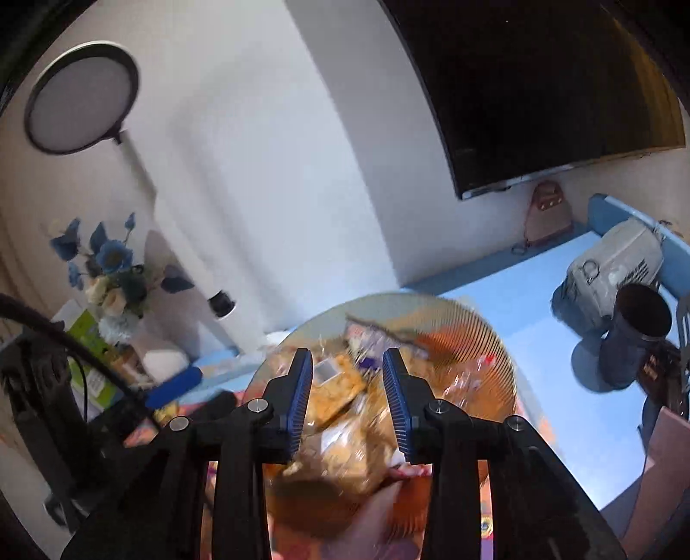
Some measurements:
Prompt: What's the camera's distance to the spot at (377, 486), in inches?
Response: 6.7 in.

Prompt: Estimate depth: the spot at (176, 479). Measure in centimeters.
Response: 4.2 cm.

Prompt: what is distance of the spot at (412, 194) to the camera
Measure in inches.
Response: 14.3 in.

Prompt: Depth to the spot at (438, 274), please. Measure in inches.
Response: 17.4 in.

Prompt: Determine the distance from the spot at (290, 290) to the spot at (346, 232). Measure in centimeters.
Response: 13.9 cm.

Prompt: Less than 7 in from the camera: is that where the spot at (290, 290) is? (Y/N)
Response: N.

